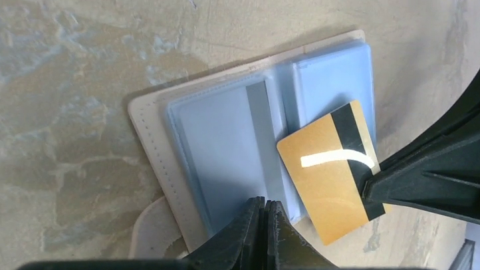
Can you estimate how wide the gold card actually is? 5.4 centimetres
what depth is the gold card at 16.7 centimetres
